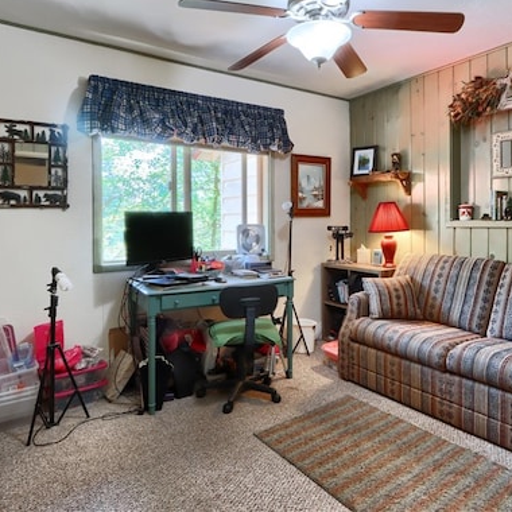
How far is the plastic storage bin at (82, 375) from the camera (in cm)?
279.3
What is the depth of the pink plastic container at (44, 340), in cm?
281.1
